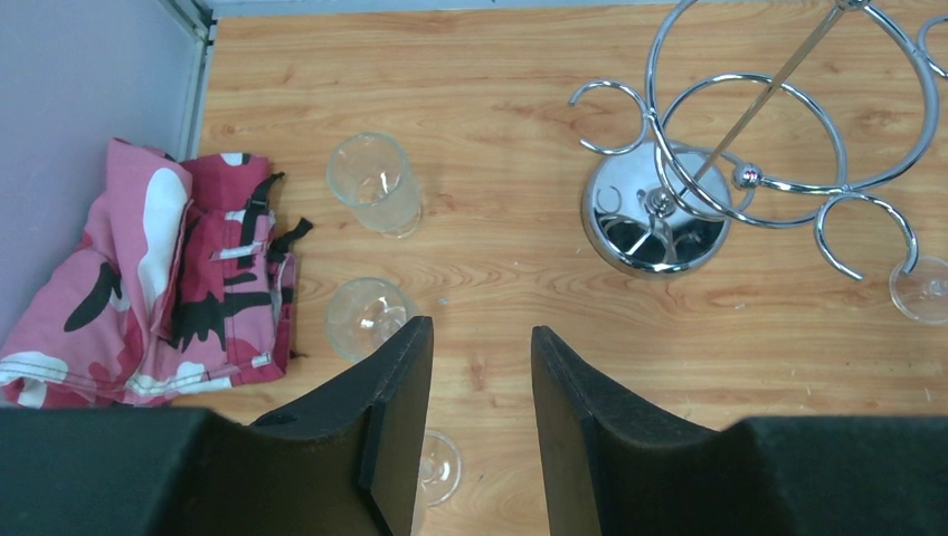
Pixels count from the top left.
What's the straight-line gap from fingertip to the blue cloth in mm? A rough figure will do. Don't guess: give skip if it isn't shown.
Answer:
skip
